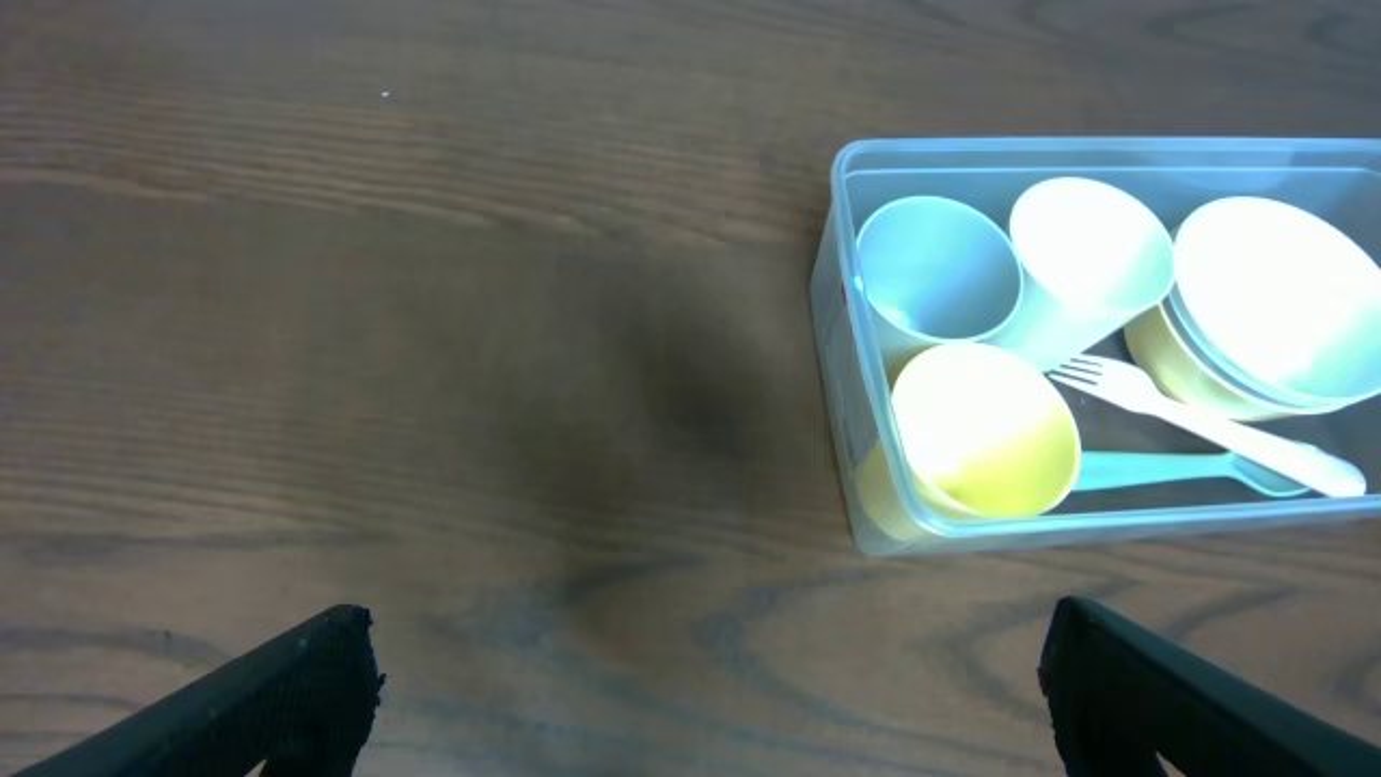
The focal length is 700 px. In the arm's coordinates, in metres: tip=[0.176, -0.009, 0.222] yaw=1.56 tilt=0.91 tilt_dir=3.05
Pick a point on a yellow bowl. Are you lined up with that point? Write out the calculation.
Yellow bowl: at (980, 411)
Spot straight below the gripper: (638, 699)
Gap right in the picture ≈ 0.141 m
Gap up in the picture ≈ 0.113 m
Picture right, in the arm's axes = (cos(yaw), sin(yaw)) = (cos(1.56), sin(1.56)) = (0.011, 1.000)
Picture up, in the arm's axes = (-sin(yaw), cos(yaw)) = (-1.000, 0.011)
Move = gap right × picture right + gap up × picture up = 0.141 × (0.011, 1.000) + 0.113 × (-1.000, 0.011) = (-0.111, 0.142) m
Target = tip + move = (0.176, -0.009) + (-0.111, 0.142) = (0.065, 0.133) m
Length of the move = √((-0.111)² + 0.142²) = 0.180 m
Lined up (within 0.02 m)? 0.180 ≥ 0.02, so no
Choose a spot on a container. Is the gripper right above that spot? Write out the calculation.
Container: at (1177, 171)
Spot straight below the gripper: (638, 699)
Gap right in the picture ≈ 0.261 m
Gap up in the picture ≈ 0.245 m
Picture right, in the arm's axes = (cos(yaw), sin(yaw)) = (cos(1.56), sin(1.56)) = (0.011, 1.000)
Picture up, in the arm's axes = (-sin(yaw), cos(yaw)) = (-1.000, 0.011)
Move = gap right × picture right + gap up × picture up = 0.261 × (0.011, 1.000) + 0.245 × (-1.000, 0.011) = (-0.242, 0.264) m
Target = tip + move = (0.176, -0.009) + (-0.242, 0.264) = (-0.066, 0.255) m
Length of the move = √((-0.242)² + 0.264²) = 0.358 m
Lined up (within 0.02 m)? 0.358 ≥ 0.02, so no
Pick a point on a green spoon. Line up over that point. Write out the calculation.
Green spoon: at (1110, 471)
Spot straight below the gripper: (638, 699)
Gap right in the picture ≈ 0.242 m
Gap up in the picture ≈ 0.111 m
Picture right, in the arm's axes = (cos(yaw), sin(yaw)) = (cos(1.56), sin(1.56)) = (0.011, 1.000)
Picture up, in the arm's axes = (-sin(yaw), cos(yaw)) = (-1.000, 0.011)
Move = gap right × picture right + gap up × picture up = 0.242 × (0.011, 1.000) + 0.111 × (-1.000, 0.011) = (-0.108, 0.243) m
Target = tip + move = (0.176, -0.009) + (-0.108, 0.243) = (0.068, 0.234) m
Length of the move = √((-0.108)² + 0.243²) = 0.266 m
Lined up already (within 0.02 m)? 0.266 ≥ 0.02, so no
